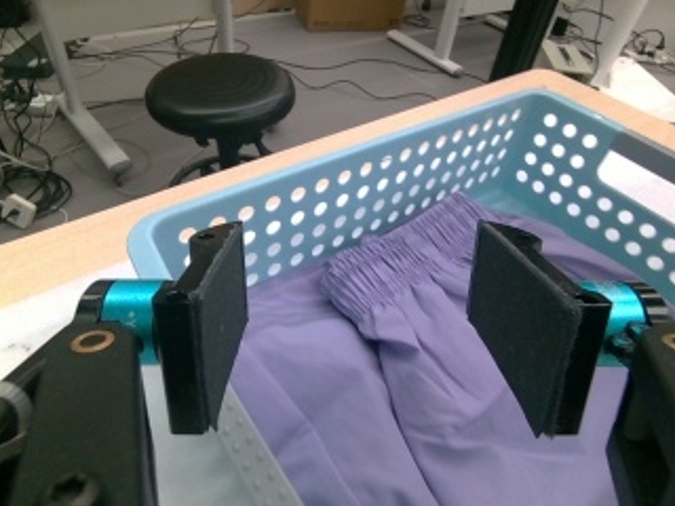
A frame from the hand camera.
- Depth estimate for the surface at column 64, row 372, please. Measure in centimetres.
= 5.9
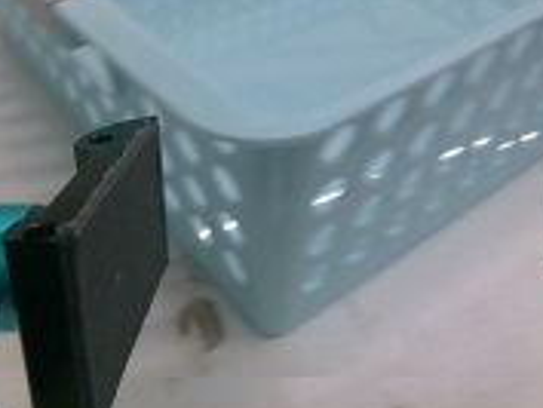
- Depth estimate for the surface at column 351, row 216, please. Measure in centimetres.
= 15.4
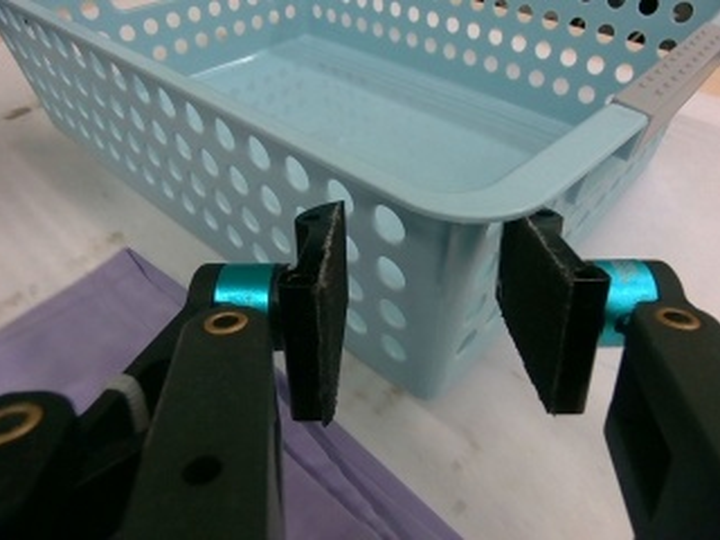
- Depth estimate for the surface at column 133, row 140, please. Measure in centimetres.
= 20.6
